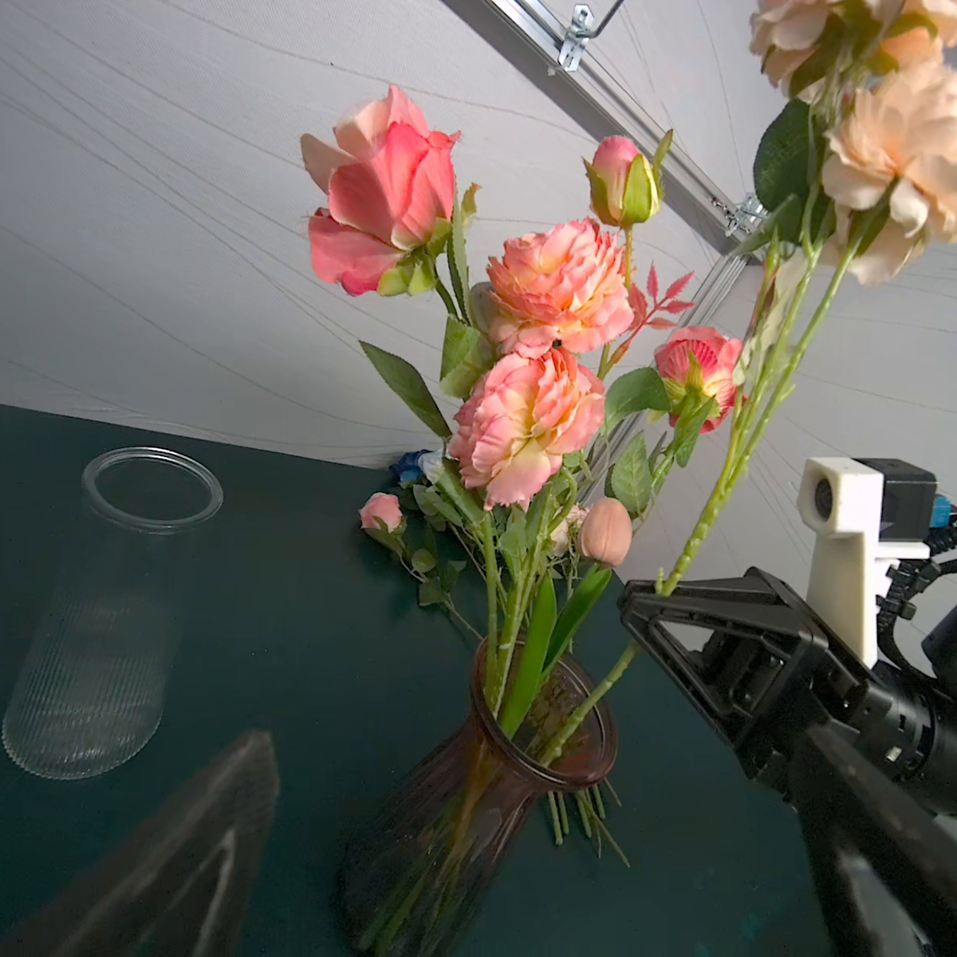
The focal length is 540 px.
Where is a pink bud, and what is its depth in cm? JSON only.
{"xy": [606, 526], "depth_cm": 33.9}
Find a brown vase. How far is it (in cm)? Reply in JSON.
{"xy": [425, 855], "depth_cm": 32.2}
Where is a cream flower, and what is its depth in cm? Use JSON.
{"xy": [919, 134], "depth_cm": 18.7}
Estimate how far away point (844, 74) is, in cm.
19.9
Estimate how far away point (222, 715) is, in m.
0.423
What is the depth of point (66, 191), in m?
0.461
